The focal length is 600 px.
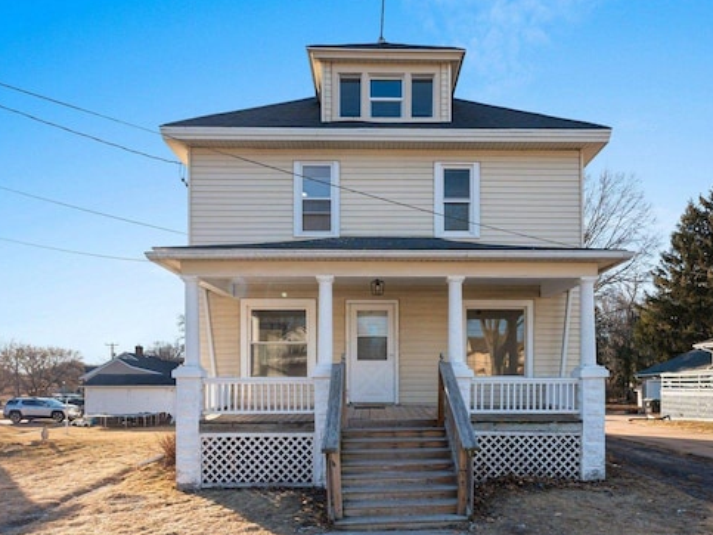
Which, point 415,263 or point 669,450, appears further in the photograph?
point 669,450

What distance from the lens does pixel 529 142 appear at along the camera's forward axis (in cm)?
1165

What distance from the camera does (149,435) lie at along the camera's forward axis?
22.3m

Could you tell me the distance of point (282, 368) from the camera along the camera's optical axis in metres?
11.9

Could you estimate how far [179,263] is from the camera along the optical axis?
993 cm

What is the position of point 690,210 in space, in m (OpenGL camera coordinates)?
(19.98, 3.41, -35.13)

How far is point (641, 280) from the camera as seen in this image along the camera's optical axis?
3218 centimetres

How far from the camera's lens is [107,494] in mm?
9138

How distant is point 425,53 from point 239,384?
750cm

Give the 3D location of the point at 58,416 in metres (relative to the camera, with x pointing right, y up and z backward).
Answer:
(-18.93, -9.45, -38.94)

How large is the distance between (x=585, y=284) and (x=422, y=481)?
4.31m

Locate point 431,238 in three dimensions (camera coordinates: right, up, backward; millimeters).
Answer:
(1478, 562, -11709)

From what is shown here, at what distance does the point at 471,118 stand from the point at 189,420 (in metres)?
7.99

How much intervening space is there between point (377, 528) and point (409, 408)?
4231 millimetres

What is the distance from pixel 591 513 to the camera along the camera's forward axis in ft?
24.1

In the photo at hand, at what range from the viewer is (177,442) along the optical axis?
31.0 ft

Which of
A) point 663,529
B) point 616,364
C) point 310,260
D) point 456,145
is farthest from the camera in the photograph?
point 616,364

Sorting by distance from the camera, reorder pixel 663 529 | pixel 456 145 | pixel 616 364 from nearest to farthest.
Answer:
pixel 663 529 → pixel 456 145 → pixel 616 364

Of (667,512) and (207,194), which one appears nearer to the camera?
(667,512)

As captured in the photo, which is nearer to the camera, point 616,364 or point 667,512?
point 667,512

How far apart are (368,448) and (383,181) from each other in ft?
17.9

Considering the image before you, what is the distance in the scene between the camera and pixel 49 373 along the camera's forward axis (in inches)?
2641

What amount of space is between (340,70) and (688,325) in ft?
96.9
